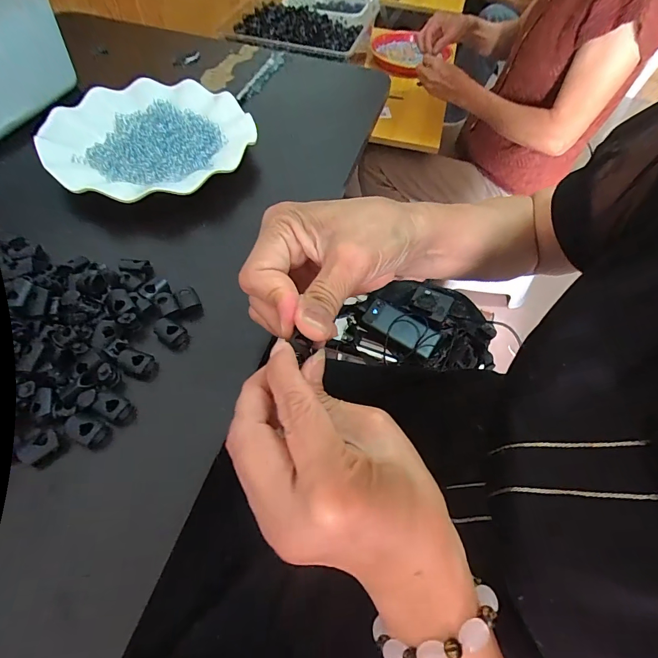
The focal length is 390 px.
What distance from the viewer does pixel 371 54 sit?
96.9cm

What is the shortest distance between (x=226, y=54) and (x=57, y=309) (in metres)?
0.417

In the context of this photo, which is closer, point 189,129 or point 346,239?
point 346,239

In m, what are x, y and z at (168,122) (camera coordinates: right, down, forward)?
(-0.159, -0.204, 0.386)

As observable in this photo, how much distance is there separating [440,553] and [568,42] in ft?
2.804

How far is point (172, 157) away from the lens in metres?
0.358

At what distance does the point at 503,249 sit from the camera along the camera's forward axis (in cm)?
32.8

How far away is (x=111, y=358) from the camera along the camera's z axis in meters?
0.251

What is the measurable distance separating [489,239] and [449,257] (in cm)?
4.5

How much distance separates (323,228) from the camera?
21.8 cm

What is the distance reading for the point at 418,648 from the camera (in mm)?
176

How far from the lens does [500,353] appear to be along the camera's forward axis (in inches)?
45.98

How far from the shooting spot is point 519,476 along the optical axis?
0.687 ft

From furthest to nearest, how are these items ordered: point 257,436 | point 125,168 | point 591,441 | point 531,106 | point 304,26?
point 304,26 > point 531,106 > point 125,168 > point 591,441 > point 257,436

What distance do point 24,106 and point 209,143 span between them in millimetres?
253

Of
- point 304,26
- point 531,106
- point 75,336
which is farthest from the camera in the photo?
point 304,26

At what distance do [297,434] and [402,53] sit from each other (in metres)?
1.170

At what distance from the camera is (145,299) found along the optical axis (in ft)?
0.912

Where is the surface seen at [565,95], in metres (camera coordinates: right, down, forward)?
(0.422, -0.416, 0.696)

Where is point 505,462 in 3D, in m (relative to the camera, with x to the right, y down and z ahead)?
(0.098, 0.074, 0.218)

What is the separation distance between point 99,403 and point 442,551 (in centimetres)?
20.5

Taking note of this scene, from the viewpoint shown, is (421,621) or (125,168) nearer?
(421,621)

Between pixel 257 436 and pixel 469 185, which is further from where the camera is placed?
pixel 469 185
